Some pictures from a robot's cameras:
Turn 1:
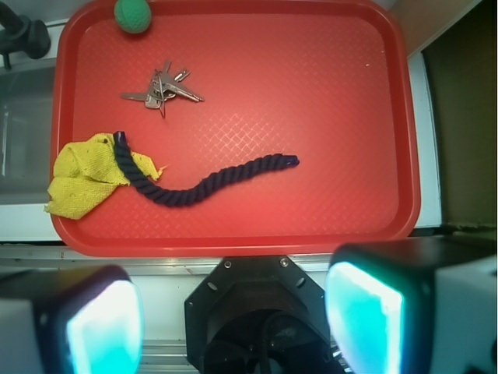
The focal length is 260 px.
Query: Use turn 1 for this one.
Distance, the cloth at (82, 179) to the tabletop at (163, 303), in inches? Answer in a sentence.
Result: The 3D distance between the cloth at (82, 179) and the tabletop at (163, 303) comes to 6.4 inches.
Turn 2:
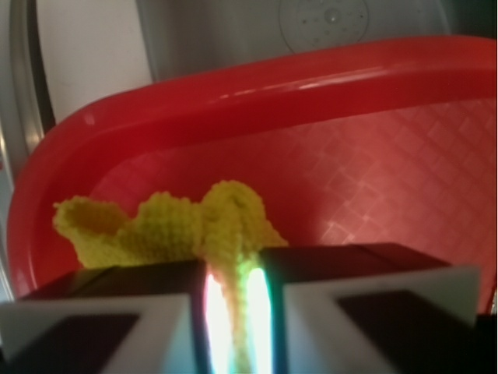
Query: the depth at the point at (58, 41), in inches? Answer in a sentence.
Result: From the viewpoint of this photo, the point at (58, 41) is 3.7 inches away.
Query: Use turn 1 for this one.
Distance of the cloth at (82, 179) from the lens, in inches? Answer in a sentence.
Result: The estimated depth of the cloth at (82, 179) from the camera is 10.4 inches.
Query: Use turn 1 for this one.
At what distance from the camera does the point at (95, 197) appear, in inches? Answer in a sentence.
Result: Along the camera's viewing axis, the point at (95, 197) is 10.6 inches out.
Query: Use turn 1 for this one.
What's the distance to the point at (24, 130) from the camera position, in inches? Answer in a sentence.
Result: The distance between the lens and the point at (24, 130) is 11.6 inches.
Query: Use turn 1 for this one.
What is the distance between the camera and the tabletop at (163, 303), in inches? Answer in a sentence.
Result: The distance from the camera to the tabletop at (163, 303) comes out to 11.1 inches.
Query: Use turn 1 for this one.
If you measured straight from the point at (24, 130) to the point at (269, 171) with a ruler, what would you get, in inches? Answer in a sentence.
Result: The point at (24, 130) and the point at (269, 171) are 11.9 inches apart.
